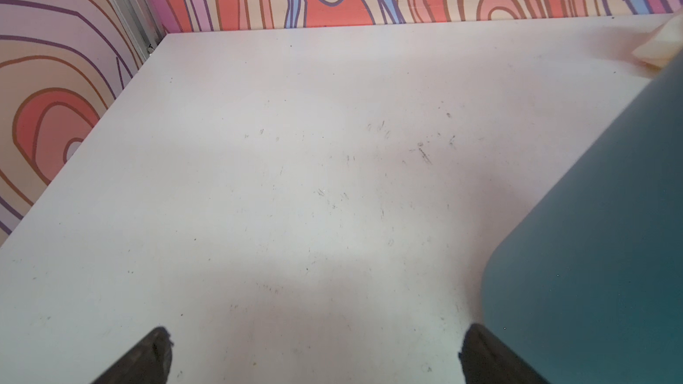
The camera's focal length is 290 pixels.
three-part end effector move to the teal vase at (618, 239): 8.5 cm right; 3.8 cm up; 0.3 cm forward
